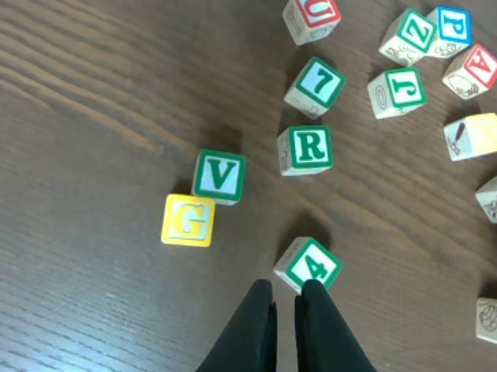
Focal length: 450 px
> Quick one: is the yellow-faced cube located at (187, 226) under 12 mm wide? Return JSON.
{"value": false}
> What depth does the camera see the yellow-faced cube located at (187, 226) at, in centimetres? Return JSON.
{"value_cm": 27}
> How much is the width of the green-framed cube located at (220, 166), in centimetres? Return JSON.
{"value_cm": 3}
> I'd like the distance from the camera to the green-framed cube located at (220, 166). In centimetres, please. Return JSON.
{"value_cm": 29}
